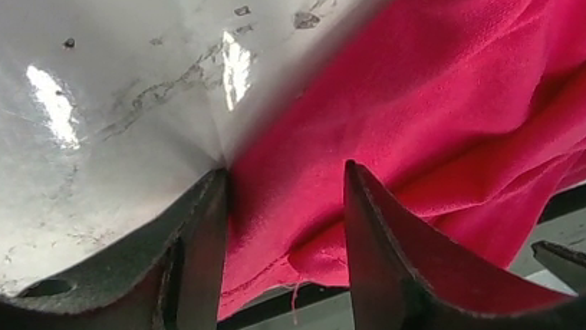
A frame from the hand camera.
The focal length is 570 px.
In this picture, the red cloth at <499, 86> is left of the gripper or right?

Right

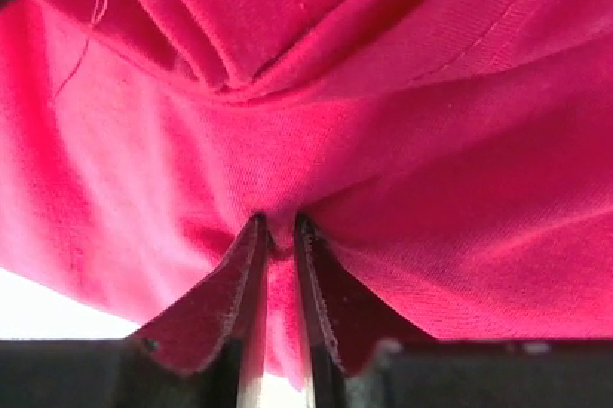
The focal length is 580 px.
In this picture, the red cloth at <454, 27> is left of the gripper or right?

Right

